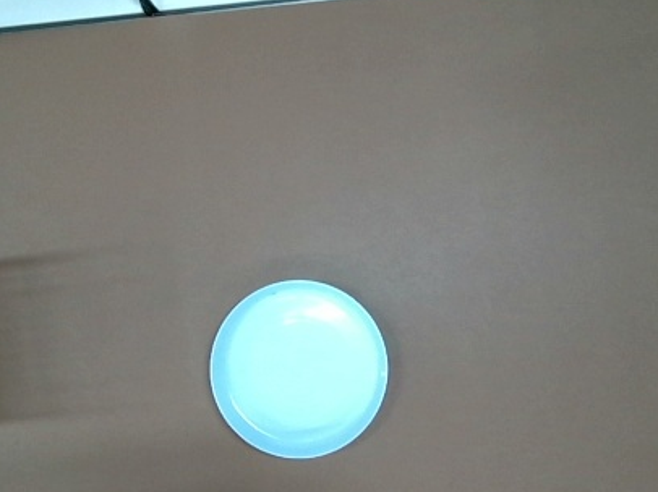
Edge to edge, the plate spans 18.5 centimetres.
